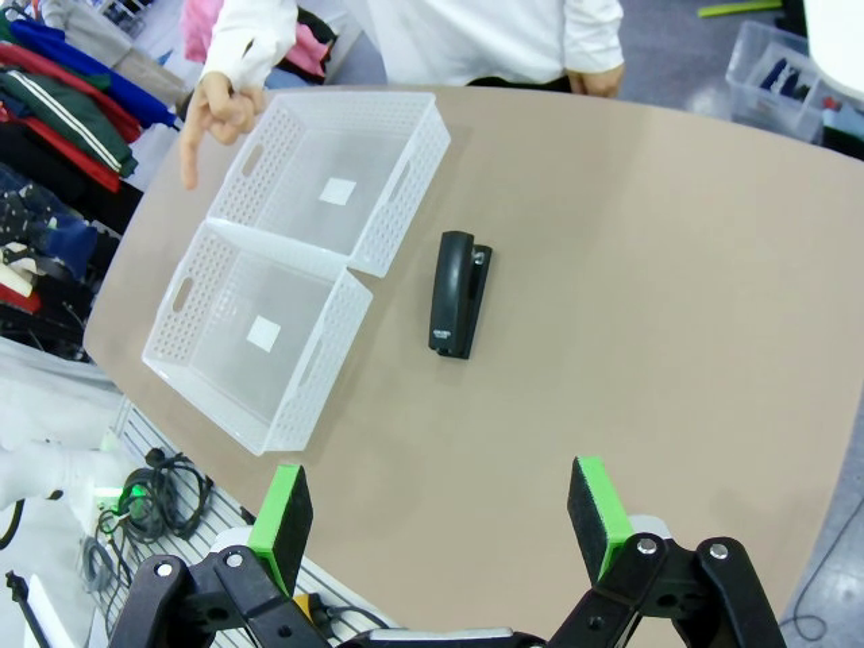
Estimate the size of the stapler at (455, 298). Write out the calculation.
Actual span ≈ 11.4 cm
Endpoints: (444, 355), (469, 234)
Span in the image = √((469 − 444)² + (355 − 234)²) = 124 px
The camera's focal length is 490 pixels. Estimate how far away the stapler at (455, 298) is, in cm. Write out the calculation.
Depth = focal length × actual span / span in the image = 490 × 11.4 / 124 = 45.0 cm
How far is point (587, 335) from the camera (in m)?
0.43
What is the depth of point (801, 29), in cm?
110.8
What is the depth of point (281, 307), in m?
0.60
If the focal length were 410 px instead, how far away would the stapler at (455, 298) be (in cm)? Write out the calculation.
Depth = focal length × actual span / span in the image = 410 × 11.4 / 124 = 37.7 cm
